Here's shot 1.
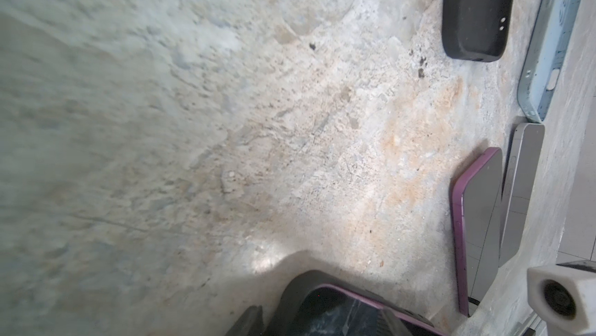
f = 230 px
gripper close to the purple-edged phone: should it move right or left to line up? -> right
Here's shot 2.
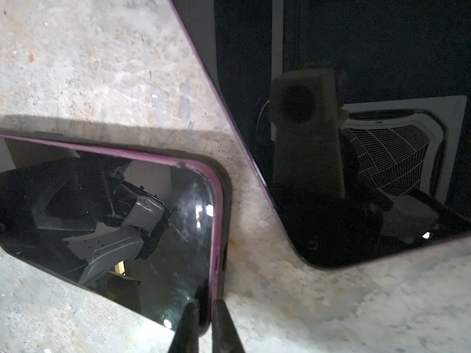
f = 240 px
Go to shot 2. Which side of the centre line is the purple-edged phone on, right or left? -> left
